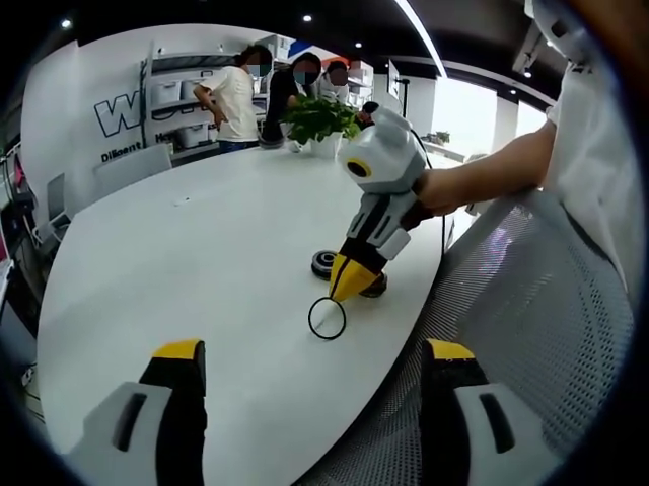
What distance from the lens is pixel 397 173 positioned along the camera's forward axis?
18.0 cm

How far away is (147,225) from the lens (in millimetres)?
383

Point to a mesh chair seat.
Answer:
[527,305]

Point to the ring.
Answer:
[327,319]

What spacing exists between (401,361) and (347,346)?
0.200 ft

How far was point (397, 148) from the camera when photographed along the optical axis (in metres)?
0.18

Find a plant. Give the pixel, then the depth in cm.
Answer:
[319,115], 78.7 cm

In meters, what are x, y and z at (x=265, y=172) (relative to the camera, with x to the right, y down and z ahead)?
(-0.193, -0.260, 0.700)

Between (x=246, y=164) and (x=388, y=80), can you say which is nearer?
(x=246, y=164)

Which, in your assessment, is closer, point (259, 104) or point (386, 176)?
point (386, 176)

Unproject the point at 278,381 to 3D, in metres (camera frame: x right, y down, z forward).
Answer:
(-0.037, 0.120, 0.162)

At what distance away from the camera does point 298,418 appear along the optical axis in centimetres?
13.3

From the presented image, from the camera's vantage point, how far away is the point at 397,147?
175mm

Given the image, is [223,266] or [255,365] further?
[223,266]

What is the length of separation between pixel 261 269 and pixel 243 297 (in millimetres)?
53

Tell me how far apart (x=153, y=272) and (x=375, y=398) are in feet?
1.12

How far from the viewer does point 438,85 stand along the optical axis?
141.00 inches

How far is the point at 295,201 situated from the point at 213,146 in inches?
81.70

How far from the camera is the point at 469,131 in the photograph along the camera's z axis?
3.60 metres

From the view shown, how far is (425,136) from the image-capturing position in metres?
3.96
